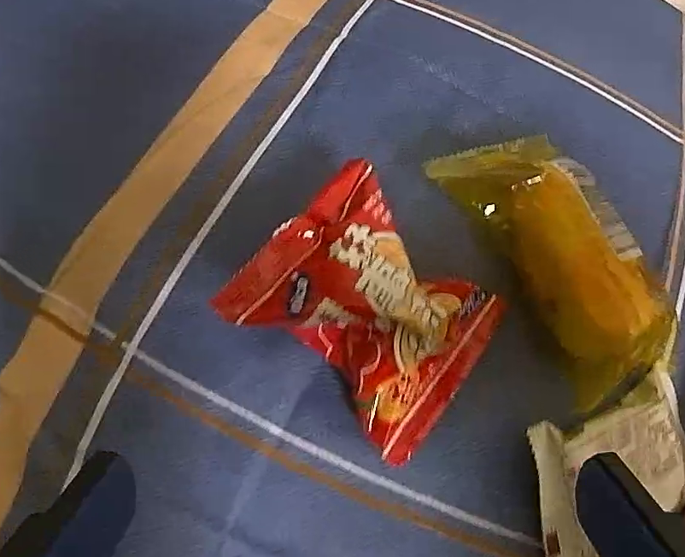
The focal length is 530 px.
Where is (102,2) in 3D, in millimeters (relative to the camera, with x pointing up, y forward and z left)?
(157, 245, 135)

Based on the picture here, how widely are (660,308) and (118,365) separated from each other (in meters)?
0.20

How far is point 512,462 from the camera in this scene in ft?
0.59

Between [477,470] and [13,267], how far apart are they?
199 millimetres

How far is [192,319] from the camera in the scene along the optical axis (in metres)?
0.19

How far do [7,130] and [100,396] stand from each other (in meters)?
0.14

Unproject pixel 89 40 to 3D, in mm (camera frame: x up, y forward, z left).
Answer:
(126, 233, 133)

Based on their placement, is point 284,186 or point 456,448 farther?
point 284,186

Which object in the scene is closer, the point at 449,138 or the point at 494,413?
the point at 494,413

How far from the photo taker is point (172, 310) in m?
0.19

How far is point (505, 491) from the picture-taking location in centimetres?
17.4

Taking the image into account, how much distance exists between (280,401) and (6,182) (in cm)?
15.8

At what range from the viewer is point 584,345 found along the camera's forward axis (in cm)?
17.2

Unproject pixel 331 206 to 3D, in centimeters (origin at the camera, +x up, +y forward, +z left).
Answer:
(2.2, 16.2, 0.3)

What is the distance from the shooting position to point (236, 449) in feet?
0.56

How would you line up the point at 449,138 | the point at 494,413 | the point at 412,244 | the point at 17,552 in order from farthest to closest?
the point at 449,138, the point at 412,244, the point at 494,413, the point at 17,552

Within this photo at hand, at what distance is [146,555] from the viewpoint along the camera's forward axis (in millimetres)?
154

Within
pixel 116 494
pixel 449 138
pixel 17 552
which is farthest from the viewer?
pixel 449 138

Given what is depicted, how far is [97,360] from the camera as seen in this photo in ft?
0.58

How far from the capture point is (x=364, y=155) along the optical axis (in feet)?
0.72

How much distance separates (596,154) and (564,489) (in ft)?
0.52

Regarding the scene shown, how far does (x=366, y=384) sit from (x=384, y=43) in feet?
0.57

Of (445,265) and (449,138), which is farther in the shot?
(449,138)
